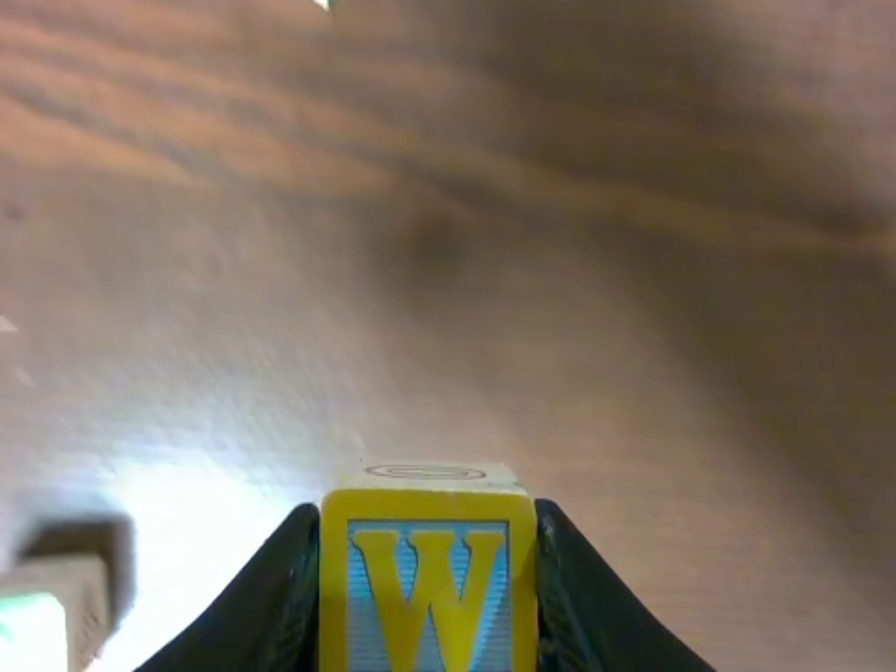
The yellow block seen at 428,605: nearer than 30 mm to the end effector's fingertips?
Yes.
